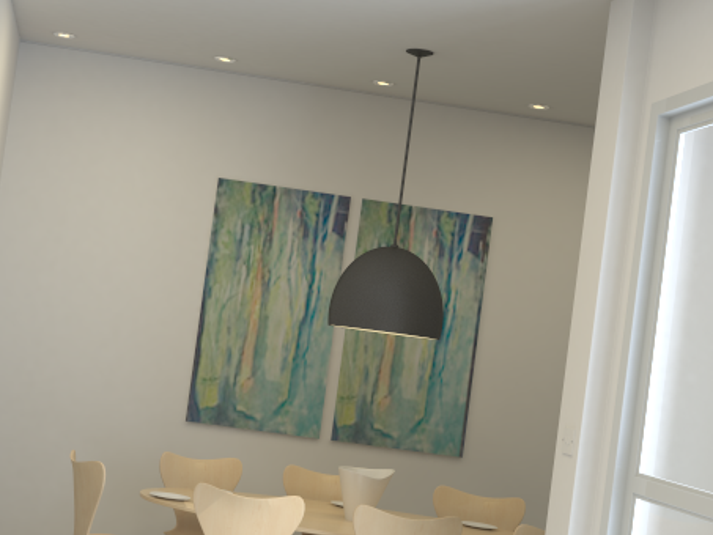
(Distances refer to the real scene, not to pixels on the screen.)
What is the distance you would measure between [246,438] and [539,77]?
2765 millimetres

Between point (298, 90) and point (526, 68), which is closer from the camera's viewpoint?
point (526, 68)

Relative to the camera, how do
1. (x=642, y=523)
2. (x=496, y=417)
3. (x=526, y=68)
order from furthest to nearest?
(x=496, y=417) > (x=526, y=68) > (x=642, y=523)

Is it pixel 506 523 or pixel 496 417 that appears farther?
pixel 496 417

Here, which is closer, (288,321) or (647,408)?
(647,408)

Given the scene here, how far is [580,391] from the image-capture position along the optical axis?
5712mm

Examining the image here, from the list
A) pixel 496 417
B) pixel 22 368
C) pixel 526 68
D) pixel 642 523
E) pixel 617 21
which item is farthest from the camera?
pixel 496 417

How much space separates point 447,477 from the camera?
875 centimetres

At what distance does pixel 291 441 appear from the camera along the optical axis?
857 centimetres

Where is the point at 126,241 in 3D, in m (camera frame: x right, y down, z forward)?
(-1.40, -0.16, 8.41)

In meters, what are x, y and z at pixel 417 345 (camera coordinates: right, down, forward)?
(0.37, 0.48, 8.72)

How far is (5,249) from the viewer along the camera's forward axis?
8262mm

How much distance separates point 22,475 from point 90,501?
5.77 feet

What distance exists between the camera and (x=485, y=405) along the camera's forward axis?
8814mm

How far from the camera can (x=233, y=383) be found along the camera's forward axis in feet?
27.8

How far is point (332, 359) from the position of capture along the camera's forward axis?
28.3 feet

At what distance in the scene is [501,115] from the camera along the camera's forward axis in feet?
29.2

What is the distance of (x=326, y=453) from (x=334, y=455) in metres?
0.05

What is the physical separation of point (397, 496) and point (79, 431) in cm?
200

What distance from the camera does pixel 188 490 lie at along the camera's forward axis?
747 cm

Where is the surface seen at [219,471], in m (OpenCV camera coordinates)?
(-0.77, 1.15, 7.80)

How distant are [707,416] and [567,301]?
3.99 metres

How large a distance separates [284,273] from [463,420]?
144 centimetres
